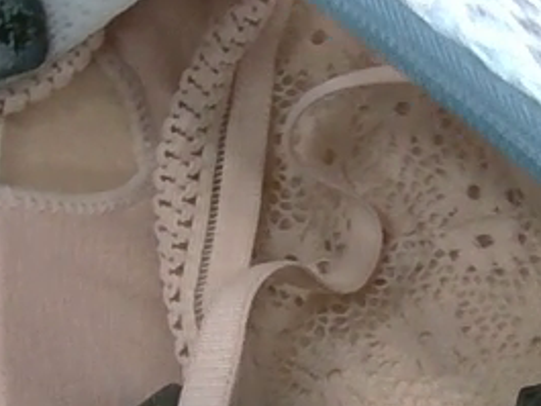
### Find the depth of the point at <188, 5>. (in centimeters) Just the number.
15.4

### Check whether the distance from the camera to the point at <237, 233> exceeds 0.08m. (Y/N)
Y.

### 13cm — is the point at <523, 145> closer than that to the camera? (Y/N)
Y.

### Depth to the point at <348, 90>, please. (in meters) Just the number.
0.152

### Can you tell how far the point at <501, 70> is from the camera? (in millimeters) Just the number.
88

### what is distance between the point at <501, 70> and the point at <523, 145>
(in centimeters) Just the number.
0.8

